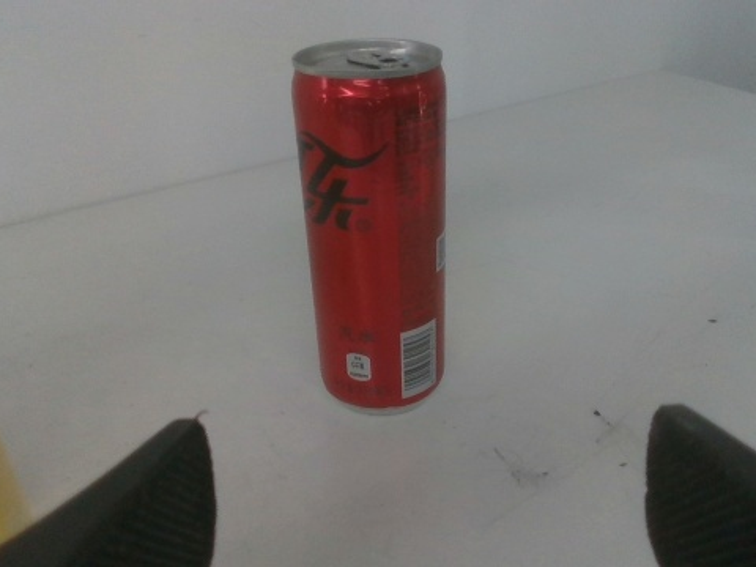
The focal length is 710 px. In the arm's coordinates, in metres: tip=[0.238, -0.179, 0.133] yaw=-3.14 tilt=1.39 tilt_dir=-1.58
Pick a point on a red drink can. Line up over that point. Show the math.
Red drink can: pixel (369, 224)
Going straight down, the gripper lands: below the image
Error right in the image ≈ -0.015 m
Error up in the image ≈ 0.150 m
Image right, in the arm's axes = (cos(yaw), sin(yaw)) = (cos(-3.14), sin(-3.14)) = (-1.000, -0.002)
Image up, in the arm's axes = (-sin(yaw), cos(yaw)) = (0.002, -1.000)
Move = error right × image right + error up × image up = -0.015 × (-1.000, -0.002) + 0.150 × (0.002, -1.000) = (0.015, -0.150) m
Target = tip + move = (0.238, -0.179) + (0.015, -0.150) = (0.253, -0.329) m
Distance to move = √(0.015² + (-0.150)²) = 0.151 m
Lined up before moving (within 0.02 m)? 0.151 ≥ 0.02, so no
